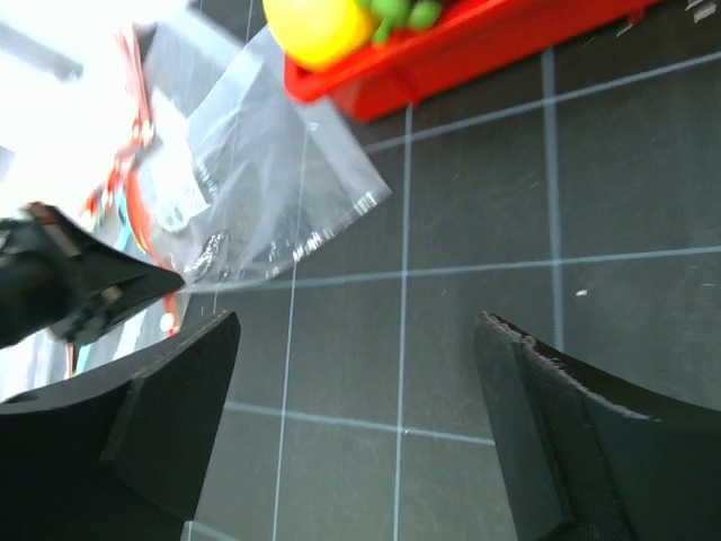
I need to know whether the red tray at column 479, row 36 is less than 0.1m from the hand's fingertips. (Y/N)
N.

